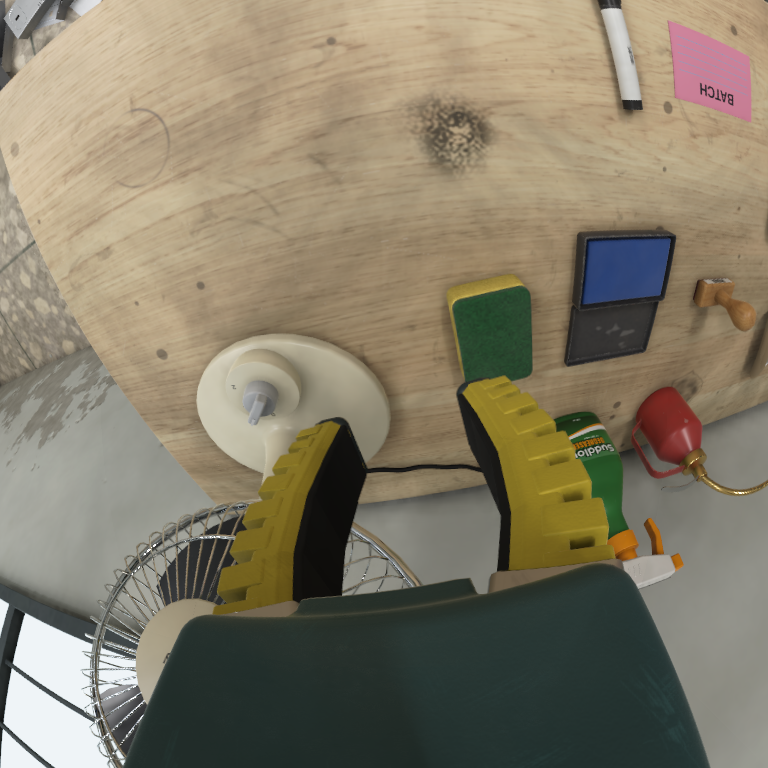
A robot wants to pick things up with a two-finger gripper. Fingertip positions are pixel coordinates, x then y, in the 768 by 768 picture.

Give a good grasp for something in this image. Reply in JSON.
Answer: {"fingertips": [[728, 326], [741, 287]]}

